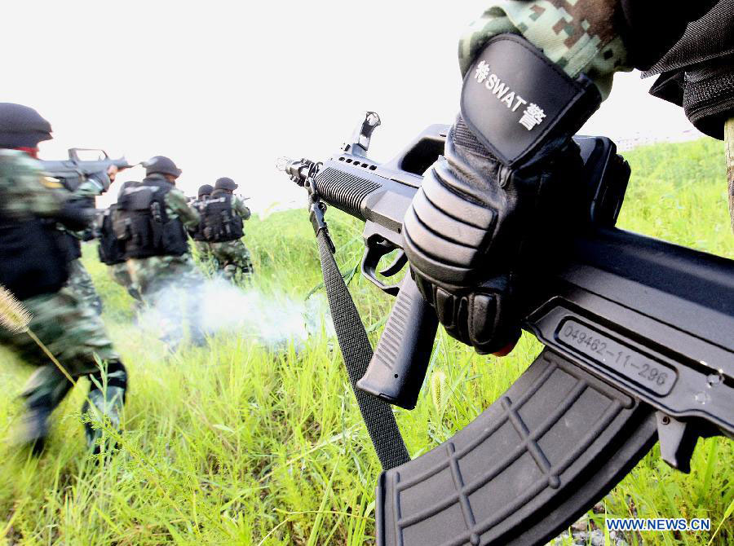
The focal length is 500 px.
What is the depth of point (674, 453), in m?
0.304
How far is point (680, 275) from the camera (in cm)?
32.5
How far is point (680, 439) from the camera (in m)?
0.304
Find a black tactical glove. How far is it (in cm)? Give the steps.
Location: (498, 191)
Endpoints: (454, 335), (537, 51)
Size in pixels = sqrt((537 - 454)^2 + (335 - 51)^2) = 296 px
Physical size: about 19.8 cm
Distance = focal length * physical size / size in pixels = 500 * 19.8 / 296 = 33.4 cm
